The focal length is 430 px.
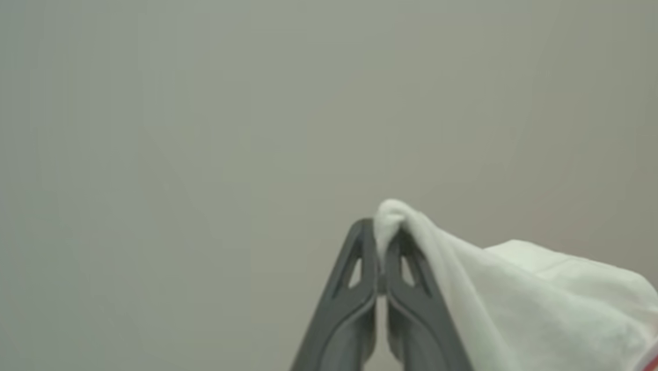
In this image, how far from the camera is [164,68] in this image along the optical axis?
0.332 meters

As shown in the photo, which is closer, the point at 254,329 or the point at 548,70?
the point at 548,70

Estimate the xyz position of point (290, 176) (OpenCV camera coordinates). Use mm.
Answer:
(-29, -7, 345)

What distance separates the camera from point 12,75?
0.334 metres

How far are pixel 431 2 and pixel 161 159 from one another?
0.782 ft

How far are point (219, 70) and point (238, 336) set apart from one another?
0.219m

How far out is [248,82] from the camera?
33.2cm

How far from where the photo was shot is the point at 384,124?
334 mm

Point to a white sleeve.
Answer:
(558, 323)

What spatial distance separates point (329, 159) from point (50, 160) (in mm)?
214

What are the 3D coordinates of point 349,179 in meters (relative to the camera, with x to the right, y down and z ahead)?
(0.018, -0.006, 0.349)

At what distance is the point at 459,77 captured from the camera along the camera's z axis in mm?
324

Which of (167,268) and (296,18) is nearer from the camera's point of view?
(296,18)

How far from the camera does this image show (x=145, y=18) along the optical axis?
32.8cm

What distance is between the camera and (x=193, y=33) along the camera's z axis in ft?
1.078

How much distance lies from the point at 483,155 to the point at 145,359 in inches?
13.04

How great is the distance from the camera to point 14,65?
334 millimetres
